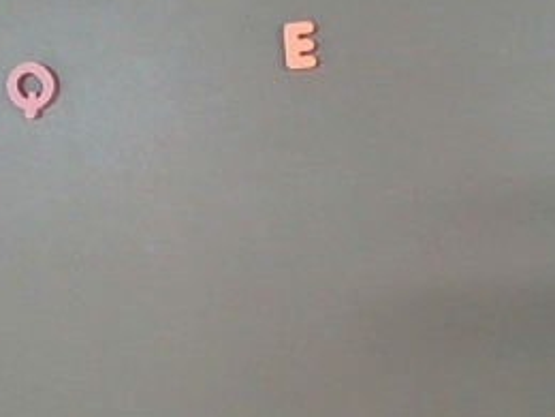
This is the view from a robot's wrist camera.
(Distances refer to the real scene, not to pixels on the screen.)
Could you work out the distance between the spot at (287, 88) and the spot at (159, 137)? 10 cm
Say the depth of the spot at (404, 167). 58 cm
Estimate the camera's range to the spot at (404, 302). 59 cm
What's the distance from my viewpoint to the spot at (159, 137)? 59 cm
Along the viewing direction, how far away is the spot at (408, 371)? 59 cm
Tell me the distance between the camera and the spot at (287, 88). 58 cm
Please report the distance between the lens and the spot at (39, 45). 58 cm
